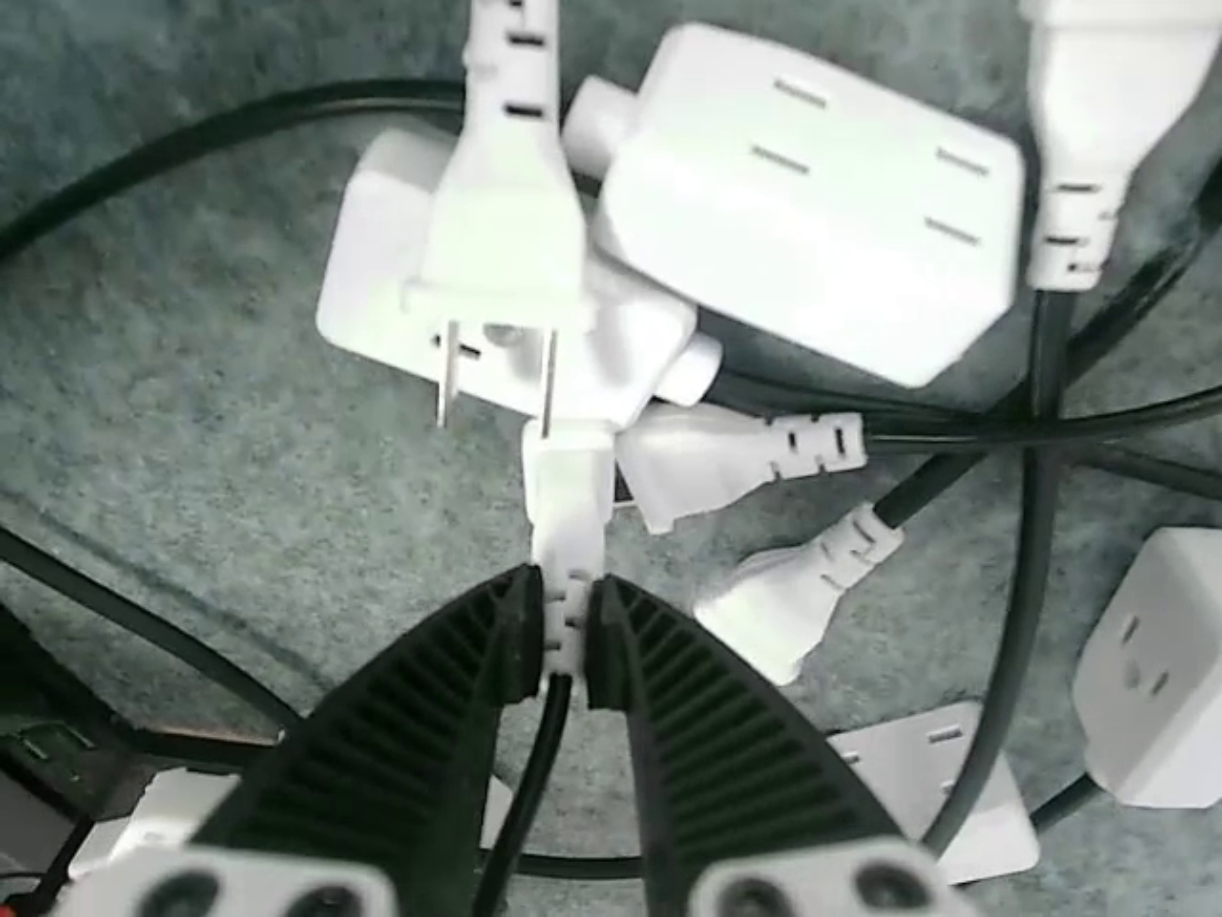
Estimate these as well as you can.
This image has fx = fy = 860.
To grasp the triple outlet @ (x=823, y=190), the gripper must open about 1.3 inches.
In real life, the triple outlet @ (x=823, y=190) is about 2.3 inches long.
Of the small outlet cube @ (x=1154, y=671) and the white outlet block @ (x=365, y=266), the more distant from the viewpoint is the small outlet cube.
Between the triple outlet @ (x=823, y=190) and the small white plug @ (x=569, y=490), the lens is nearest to the triple outlet.
